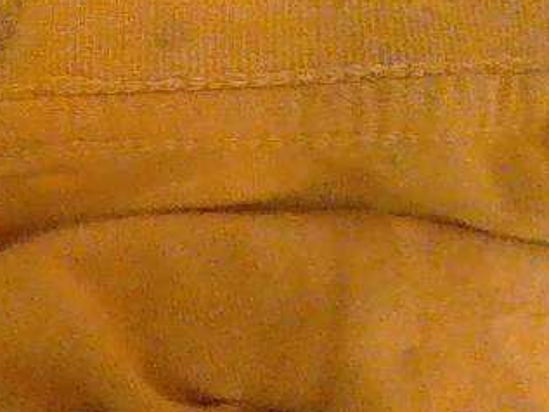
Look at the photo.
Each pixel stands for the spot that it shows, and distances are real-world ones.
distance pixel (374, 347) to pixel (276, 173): 2.7 centimetres
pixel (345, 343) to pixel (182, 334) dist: 2.2 centimetres
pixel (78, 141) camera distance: 8.4 centimetres
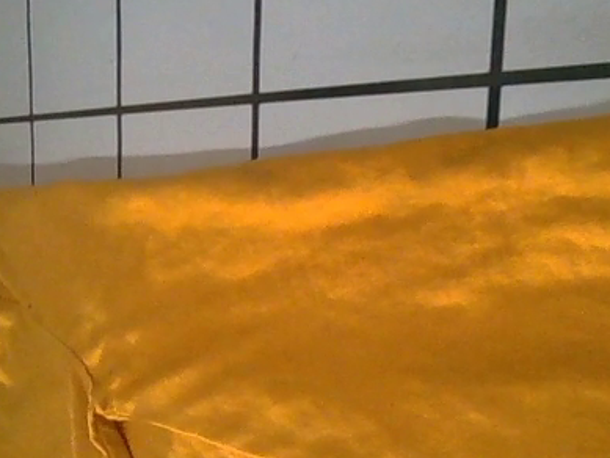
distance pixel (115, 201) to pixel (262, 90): 9.7 centimetres
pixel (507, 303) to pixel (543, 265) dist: 1.5 centimetres
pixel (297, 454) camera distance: 22.5 centimetres
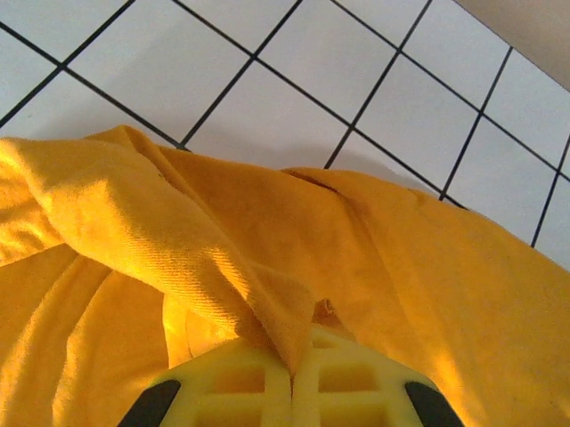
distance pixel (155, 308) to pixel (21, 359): 7.3 centimetres
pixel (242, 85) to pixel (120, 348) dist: 20.7 centimetres
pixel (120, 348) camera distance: 21.0 centimetres
